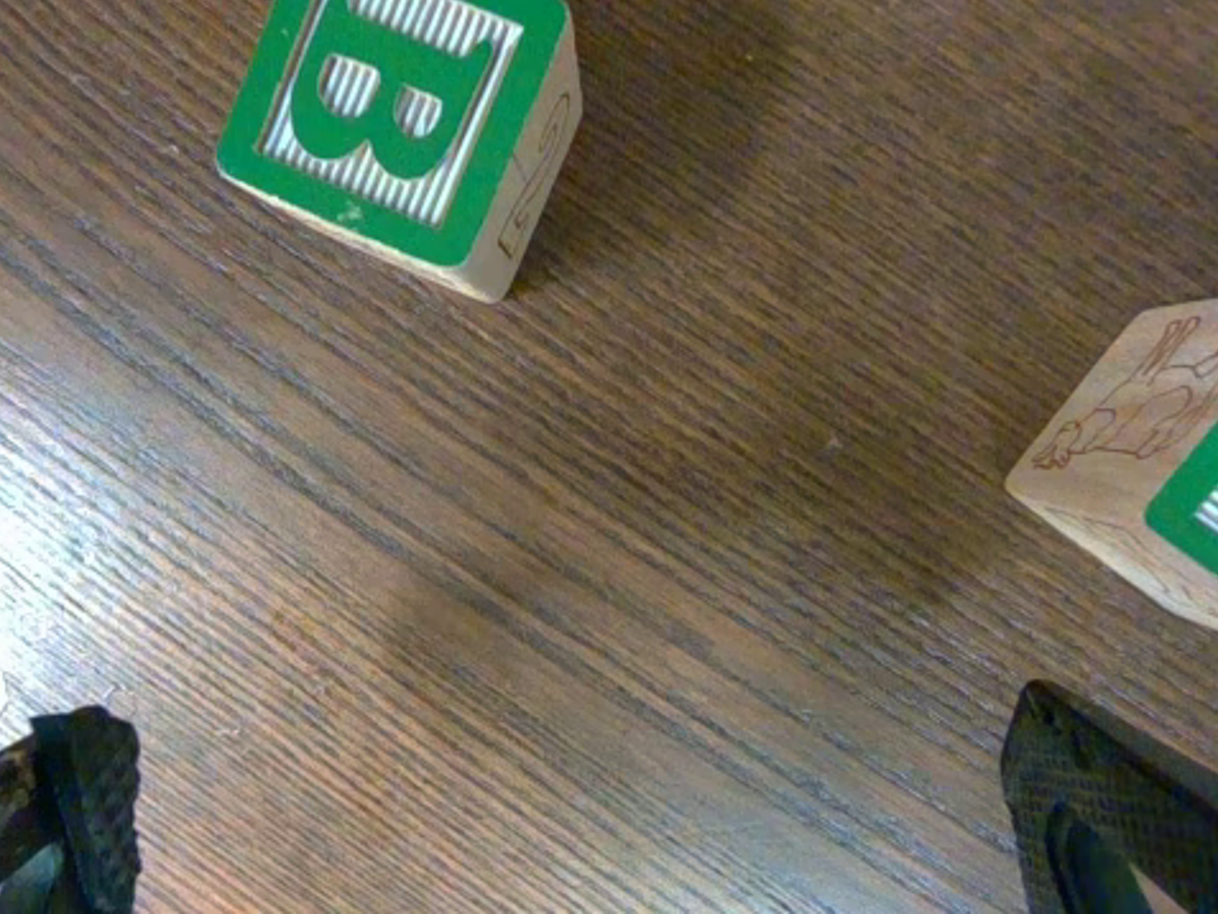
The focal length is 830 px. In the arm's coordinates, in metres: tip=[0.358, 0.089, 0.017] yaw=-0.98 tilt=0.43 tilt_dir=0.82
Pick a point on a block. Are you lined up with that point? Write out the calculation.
Block: at (409, 108)
Going straight down, the gripper lands at: (559, 677)
Error right in the image: about -0.014 m
Error up in the image: about 0.072 m
Image right, in the arm's axes = (cos(yaw), sin(yaw)) = (cos(-0.98), sin(-0.98)) = (0.557, -0.830)
Image up, in the arm's axes = (-sin(yaw), cos(yaw)) = (0.830, 0.557)
Move = error right * image right + error up * image up = -0.014 * (0.557, -0.830) + 0.072 * (0.830, 0.557) = (0.052, 0.052) m
New position = tip + move = (0.358, 0.089) + (0.052, 0.052) = (0.410, 0.141) m
Length of the move = sqrt(0.052^2 + 0.052^2) = 0.074 m
Lined up (within 0.02 m)? 0.074 >= 0.02, so no
